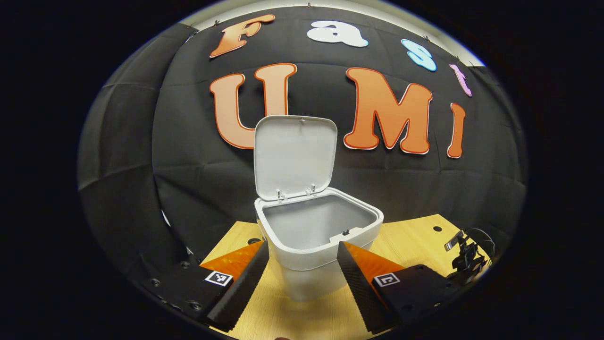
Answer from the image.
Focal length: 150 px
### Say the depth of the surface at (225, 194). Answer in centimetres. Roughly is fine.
~63 cm.

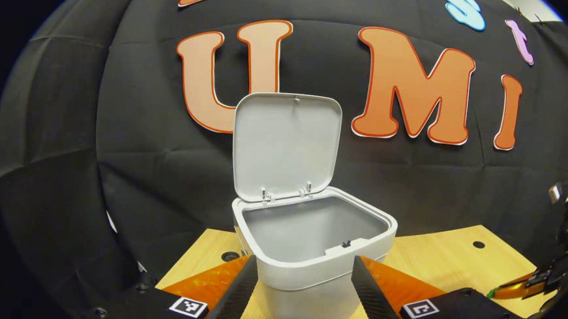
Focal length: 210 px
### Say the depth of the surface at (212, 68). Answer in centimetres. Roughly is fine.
~51 cm.

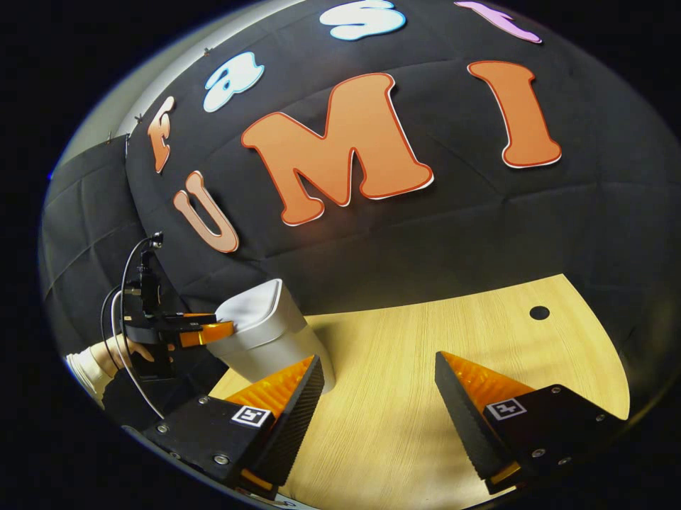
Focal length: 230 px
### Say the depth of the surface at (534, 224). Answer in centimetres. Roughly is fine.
~38 cm.

